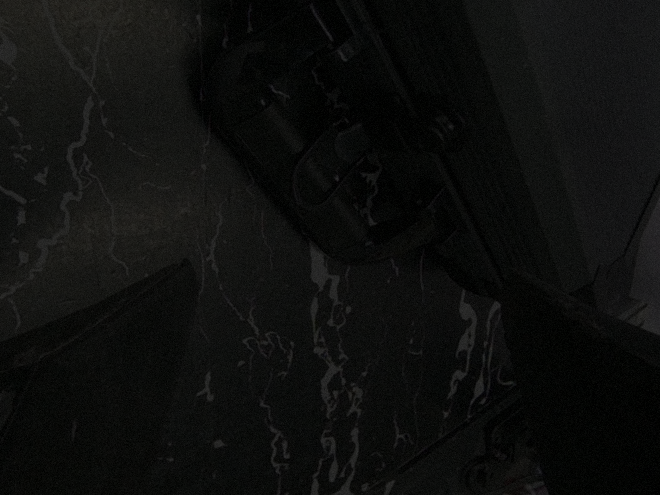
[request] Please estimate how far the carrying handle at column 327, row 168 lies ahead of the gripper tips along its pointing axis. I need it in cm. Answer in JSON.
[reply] {"answer_cm": 8.5}
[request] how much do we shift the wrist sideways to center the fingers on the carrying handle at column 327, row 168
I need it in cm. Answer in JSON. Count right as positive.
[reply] {"right_cm": -0.9}
